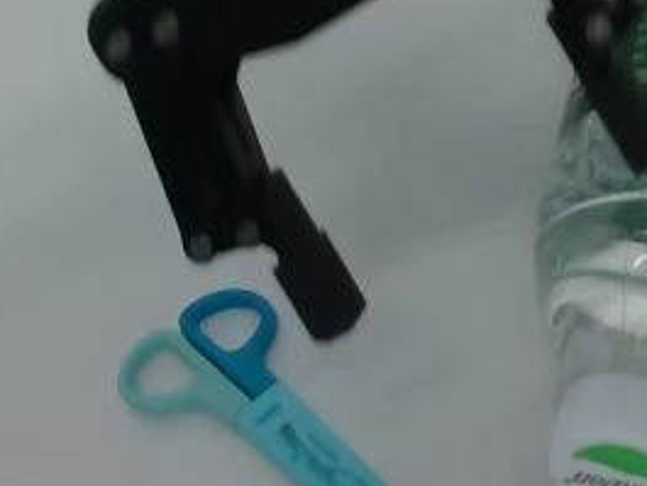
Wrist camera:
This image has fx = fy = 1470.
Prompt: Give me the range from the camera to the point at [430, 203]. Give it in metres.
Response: 0.472 metres

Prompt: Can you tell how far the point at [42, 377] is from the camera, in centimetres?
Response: 47.7 centimetres

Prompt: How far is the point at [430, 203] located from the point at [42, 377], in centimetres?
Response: 13.6 centimetres

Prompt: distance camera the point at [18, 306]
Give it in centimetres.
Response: 50.9 centimetres

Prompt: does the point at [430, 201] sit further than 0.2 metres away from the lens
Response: yes

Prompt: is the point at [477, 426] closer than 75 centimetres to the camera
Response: yes

